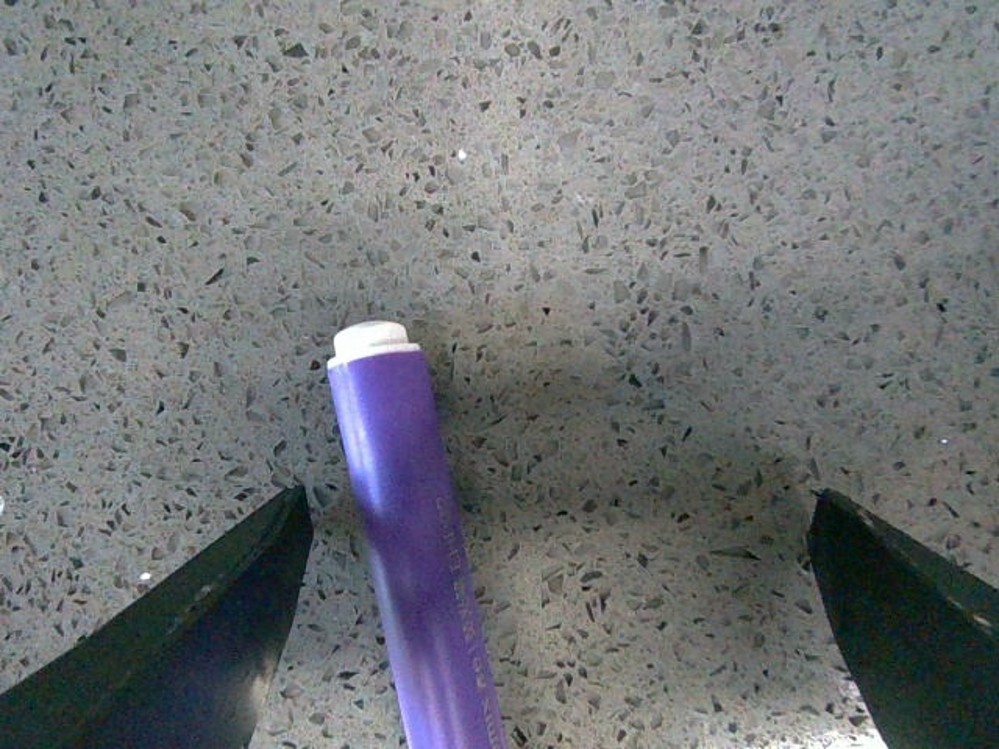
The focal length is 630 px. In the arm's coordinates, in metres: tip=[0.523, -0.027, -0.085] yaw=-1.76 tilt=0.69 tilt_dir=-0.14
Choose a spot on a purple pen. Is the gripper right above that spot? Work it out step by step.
Purple pen: pixel (380, 375)
Going straight down, the gripper lands at: (552, 513)
Error right in the picture ≈ -0.026 m
Error up in the picture ≈ 0.020 m
Picture right, in the arm's axes = (cos(yaw), sin(yaw)) = (cos(-1.76), sin(-1.76)) = (-0.188, -0.982)
Picture up, in the arm's axes = (-sin(yaw), cos(yaw)) = (0.982, -0.188)
Move = error right × picture right + error up × picture up = -0.026 × (-0.188, -0.982) + 0.020 × (0.982, -0.188) = (0.025, 0.022) m
Goal = tip + move = (0.523, -0.027) + (0.025, 0.022) = (0.548, -0.005) m
Length of the move = √(0.025² + 0.022²) = 0.033 m
Lined up (within 0.02 m)? 0.033 ≥ 0.02, so no
